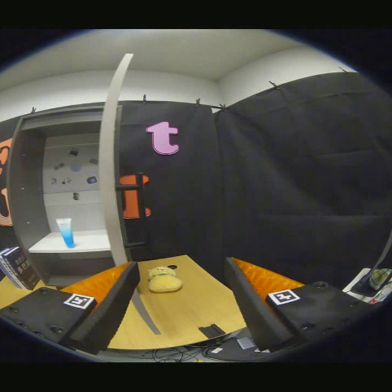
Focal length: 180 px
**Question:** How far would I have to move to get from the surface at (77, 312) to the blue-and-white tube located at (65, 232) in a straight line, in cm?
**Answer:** 58.9 cm.

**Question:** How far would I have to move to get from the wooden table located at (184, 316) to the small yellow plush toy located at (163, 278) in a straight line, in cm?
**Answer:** 22.8 cm.

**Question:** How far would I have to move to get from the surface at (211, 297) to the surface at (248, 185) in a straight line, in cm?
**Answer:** 83.8 cm.

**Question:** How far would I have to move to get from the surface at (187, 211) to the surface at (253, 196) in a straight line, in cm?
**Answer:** 45.8 cm.

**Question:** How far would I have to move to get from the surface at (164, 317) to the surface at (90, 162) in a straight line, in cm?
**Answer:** 83.1 cm.

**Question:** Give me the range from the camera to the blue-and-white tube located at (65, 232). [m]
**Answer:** 0.487 m.

